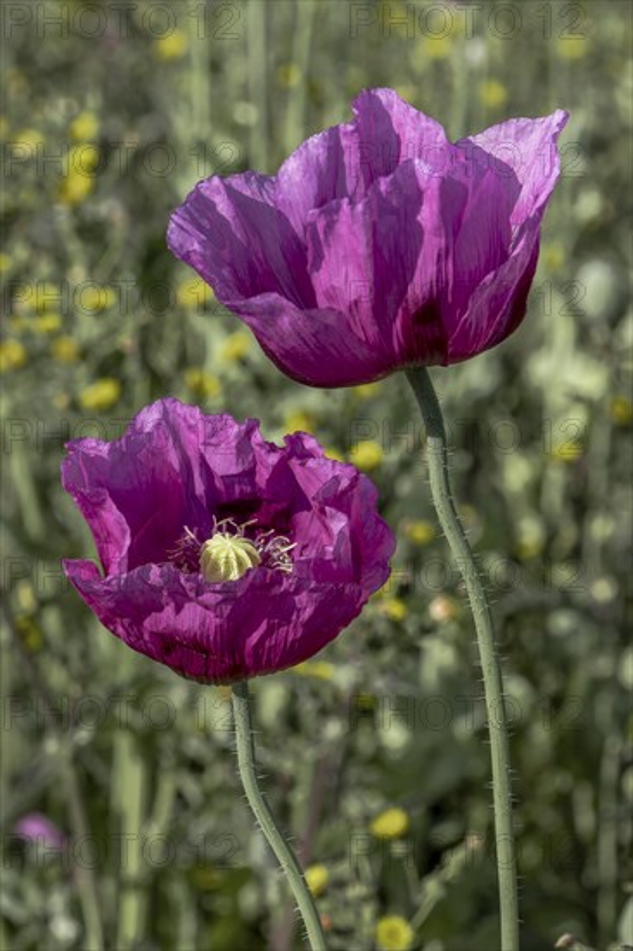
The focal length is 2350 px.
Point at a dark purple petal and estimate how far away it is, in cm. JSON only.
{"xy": [217, 618], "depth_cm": 61.5}
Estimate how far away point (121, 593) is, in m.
0.613
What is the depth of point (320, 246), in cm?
63.2
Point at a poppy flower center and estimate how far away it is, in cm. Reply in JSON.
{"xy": [232, 552], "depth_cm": 64.2}
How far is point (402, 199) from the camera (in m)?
0.628
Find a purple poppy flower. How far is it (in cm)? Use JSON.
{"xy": [379, 242], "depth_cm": 62.6}
